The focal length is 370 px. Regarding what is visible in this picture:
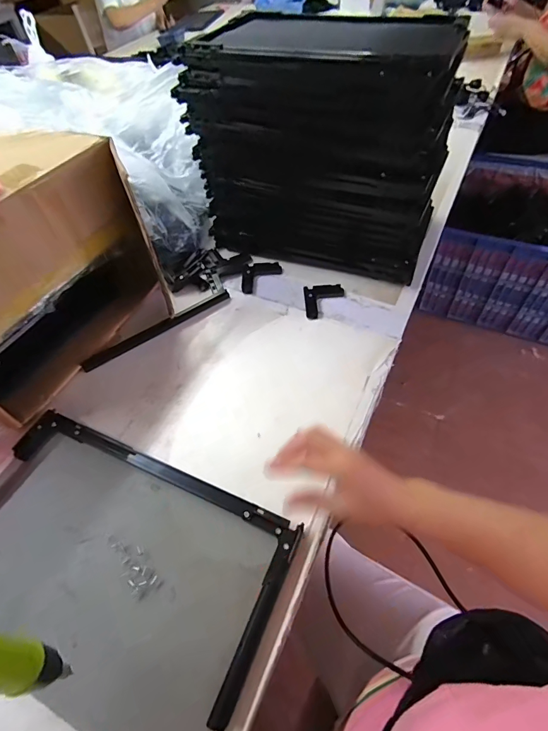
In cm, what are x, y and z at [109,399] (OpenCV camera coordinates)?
(-25.3, 5.3, 57.4)

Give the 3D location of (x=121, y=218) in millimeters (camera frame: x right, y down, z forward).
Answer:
(-244, -235, 598)

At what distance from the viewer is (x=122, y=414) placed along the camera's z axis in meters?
0.56

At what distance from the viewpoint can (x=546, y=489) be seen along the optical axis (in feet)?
3.70

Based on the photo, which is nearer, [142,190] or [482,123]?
[142,190]

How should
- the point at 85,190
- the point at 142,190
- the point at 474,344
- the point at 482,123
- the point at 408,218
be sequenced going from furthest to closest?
the point at 474,344
the point at 482,123
the point at 142,190
the point at 408,218
the point at 85,190

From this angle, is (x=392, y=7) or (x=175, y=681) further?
(x=392, y=7)

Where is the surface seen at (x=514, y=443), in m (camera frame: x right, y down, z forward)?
(0.777, 0.252, 1.209)

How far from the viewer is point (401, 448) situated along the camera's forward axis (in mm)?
1274

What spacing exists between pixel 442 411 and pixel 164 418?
1106 millimetres

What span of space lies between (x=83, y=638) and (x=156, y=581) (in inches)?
3.25

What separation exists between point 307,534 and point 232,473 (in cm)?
11.9

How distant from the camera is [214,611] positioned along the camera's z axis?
0.40 m

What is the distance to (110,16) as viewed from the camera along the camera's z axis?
2.04m

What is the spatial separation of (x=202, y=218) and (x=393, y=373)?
97.4 cm

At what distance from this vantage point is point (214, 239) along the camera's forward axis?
0.79 metres

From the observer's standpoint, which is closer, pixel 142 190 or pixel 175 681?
pixel 175 681

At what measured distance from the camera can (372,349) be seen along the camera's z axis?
611 mm

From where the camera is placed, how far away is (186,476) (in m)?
0.48

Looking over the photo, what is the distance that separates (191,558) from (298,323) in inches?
15.55

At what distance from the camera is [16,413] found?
0.54 metres

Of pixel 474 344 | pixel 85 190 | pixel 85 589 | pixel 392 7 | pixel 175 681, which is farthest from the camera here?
pixel 392 7

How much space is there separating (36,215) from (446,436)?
1272 millimetres
